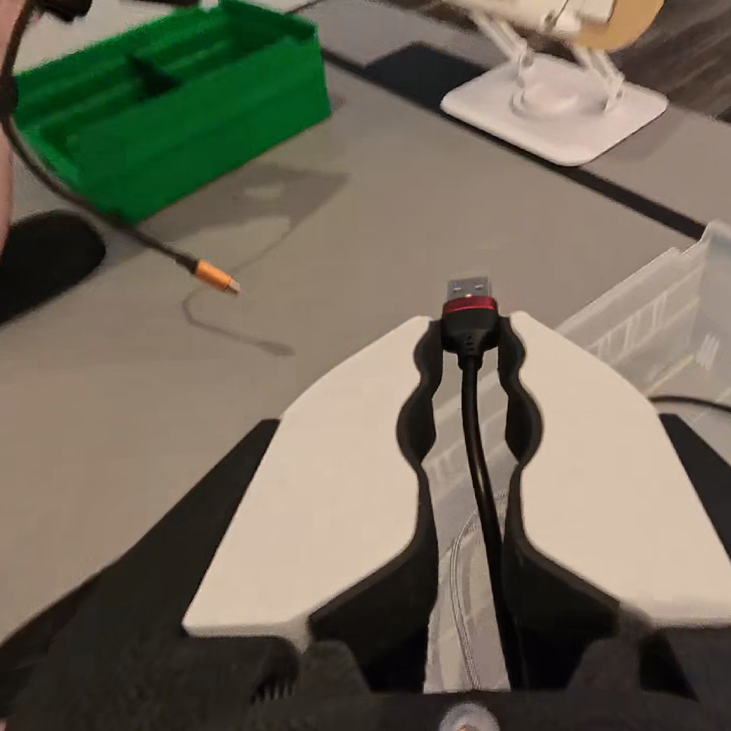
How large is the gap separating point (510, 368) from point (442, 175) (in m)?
0.49

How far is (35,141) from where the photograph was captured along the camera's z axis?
0.67 metres

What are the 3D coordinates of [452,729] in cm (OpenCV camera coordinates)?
(0.9, 3.4, 5.2)

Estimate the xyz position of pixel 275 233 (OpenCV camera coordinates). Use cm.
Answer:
(-7.9, -13.0, 56.2)

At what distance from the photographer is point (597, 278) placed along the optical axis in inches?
16.53

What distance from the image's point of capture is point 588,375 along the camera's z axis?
98mm

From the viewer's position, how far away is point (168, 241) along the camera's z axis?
0.59m

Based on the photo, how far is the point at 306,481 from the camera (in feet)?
0.28

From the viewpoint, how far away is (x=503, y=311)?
0.42 m

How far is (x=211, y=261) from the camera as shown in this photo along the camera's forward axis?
21.89 inches

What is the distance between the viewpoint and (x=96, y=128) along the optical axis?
55.0cm

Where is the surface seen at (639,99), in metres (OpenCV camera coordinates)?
(0.306, -0.298, 0.556)

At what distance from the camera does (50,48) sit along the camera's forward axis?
2679 mm
